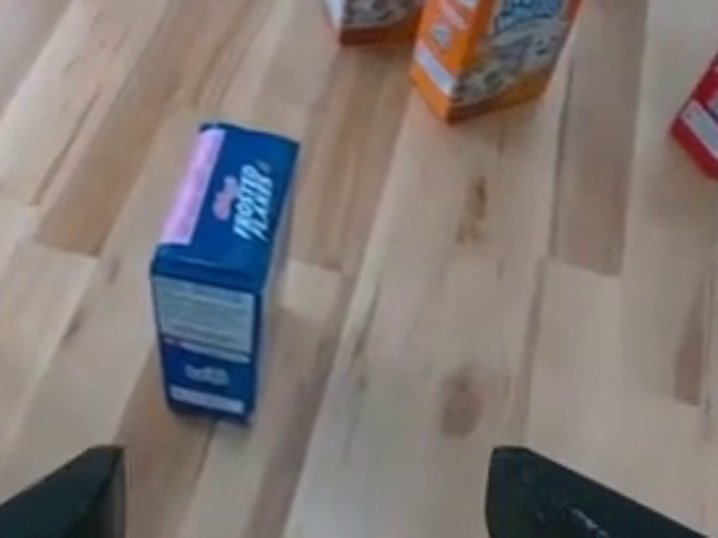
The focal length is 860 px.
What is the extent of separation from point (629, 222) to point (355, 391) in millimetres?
190

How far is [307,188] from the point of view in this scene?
0.482 metres

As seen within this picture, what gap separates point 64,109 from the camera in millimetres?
492

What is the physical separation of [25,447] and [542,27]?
34.9 centimetres

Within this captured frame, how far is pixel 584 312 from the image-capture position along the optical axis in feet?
1.512

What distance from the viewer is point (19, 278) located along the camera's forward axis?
42.5 cm

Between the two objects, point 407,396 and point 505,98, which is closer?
point 407,396

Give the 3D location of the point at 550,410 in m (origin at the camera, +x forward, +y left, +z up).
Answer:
(0.426, -0.091, -0.069)

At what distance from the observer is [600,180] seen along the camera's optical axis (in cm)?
51.4

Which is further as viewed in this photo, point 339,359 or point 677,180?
point 677,180

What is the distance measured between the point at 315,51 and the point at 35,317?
0.804 ft

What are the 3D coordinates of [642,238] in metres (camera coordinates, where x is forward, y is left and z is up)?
(0.494, -0.152, 0.015)

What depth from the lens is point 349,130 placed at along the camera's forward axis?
511mm

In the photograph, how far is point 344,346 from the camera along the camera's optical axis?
16.90 inches

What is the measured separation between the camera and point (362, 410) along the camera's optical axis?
1.351ft

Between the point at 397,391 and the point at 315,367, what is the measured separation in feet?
0.136

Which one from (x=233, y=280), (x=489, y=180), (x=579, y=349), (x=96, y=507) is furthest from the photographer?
(x=489, y=180)

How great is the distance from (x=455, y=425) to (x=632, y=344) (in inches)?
4.19

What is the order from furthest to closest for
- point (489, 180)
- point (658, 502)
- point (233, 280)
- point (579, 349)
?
point (489, 180) → point (579, 349) → point (658, 502) → point (233, 280)

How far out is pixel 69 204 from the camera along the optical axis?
1.492ft

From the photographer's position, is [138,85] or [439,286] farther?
[138,85]

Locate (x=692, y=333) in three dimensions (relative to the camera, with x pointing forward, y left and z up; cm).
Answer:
(46.3, -16.8, -3.4)

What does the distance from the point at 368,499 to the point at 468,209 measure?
0.589 ft
